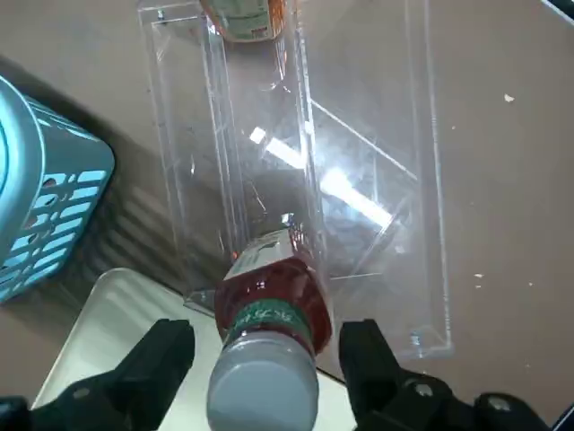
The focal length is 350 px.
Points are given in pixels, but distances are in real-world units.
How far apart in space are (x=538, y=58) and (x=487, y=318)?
0.291 m

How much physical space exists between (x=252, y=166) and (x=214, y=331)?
0.644 feet

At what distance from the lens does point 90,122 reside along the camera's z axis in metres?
0.380

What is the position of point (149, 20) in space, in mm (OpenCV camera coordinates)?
(-149, -211, 365)

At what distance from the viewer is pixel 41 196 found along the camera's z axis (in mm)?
263

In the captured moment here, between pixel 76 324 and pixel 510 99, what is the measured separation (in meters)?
0.553

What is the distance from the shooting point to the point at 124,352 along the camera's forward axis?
41.0cm

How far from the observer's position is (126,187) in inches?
15.29

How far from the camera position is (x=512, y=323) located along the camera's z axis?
40.3 centimetres

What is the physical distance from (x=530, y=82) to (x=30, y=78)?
541mm

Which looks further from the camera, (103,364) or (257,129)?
(103,364)

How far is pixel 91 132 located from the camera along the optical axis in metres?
0.381

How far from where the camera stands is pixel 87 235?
1.298 ft

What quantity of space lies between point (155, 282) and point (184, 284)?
0.033 m

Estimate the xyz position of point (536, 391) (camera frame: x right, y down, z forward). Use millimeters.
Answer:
(296, 207, 413)

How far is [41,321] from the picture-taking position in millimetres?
409

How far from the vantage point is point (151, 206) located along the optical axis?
0.390 meters

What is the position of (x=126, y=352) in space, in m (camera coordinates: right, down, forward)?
(-0.194, 0.158, 0.410)

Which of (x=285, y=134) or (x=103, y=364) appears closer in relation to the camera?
(x=285, y=134)

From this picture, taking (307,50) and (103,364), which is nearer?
(307,50)

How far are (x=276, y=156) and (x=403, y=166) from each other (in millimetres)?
139
